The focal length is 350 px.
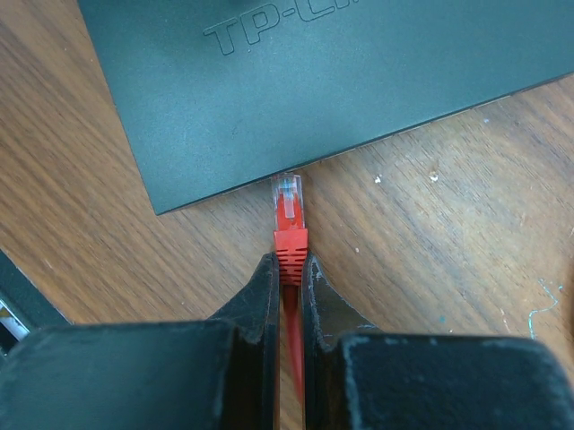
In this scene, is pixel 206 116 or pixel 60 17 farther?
pixel 60 17

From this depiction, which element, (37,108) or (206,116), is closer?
(206,116)

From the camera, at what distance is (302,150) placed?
0.121 metres

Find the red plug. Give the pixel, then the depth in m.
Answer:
[287, 201], 0.136 m

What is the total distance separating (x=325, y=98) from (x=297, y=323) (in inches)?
3.46

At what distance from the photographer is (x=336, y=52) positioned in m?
0.116

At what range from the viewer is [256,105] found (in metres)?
0.121

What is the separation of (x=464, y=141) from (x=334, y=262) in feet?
0.233

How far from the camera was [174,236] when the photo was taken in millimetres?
158

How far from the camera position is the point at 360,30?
0.374 ft

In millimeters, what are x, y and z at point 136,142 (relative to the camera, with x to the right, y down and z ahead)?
(-57, -28, 127)

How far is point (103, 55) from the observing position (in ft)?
0.406

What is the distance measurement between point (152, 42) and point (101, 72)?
0.148ft

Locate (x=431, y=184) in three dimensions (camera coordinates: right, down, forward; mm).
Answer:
(55, -14, 142)

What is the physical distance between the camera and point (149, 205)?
0.157 m

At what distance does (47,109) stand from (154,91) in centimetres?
7.0

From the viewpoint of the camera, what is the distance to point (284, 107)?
0.120m
